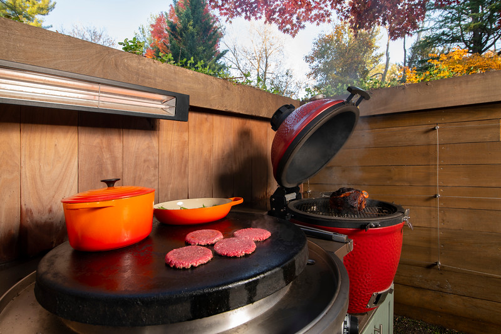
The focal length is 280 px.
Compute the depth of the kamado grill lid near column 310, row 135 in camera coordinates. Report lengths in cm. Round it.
131 centimeters, roughly.
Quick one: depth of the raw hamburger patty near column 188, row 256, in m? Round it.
Its depth is about 0.69 meters.
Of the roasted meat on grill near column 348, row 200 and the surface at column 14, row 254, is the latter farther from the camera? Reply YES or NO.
NO
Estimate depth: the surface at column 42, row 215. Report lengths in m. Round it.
Looks like 1.01 meters.
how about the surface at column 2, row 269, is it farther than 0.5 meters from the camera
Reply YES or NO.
YES
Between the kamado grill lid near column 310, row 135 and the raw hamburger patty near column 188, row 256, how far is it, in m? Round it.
Approximately 0.83 meters.
